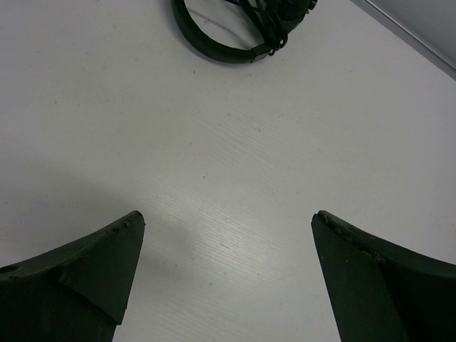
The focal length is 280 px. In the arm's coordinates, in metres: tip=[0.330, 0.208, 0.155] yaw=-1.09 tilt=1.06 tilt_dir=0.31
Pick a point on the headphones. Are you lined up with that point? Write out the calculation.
Headphones: at (278, 18)
Spot straight below the gripper: (185, 222)
Offset right in the image: about 0.093 m
Offset up in the image: about 0.231 m
Image right, in the arm's axes = (cos(yaw), sin(yaw)) = (cos(-1.09), sin(-1.09)) = (0.462, -0.887)
Image up, in the arm's axes = (-sin(yaw), cos(yaw)) = (0.887, 0.462)
Move = offset right * image right + offset up * image up = 0.093 * (0.462, -0.887) + 0.231 * (0.887, 0.462) = (0.248, 0.024) m
Goal = tip + move = (0.330, 0.208) + (0.248, 0.024) = (0.578, 0.232) m
Length of the move = sqrt(0.248^2 + 0.024^2) = 0.249 m
Lined up (within 0.02 m)? 0.249 >= 0.02, so no
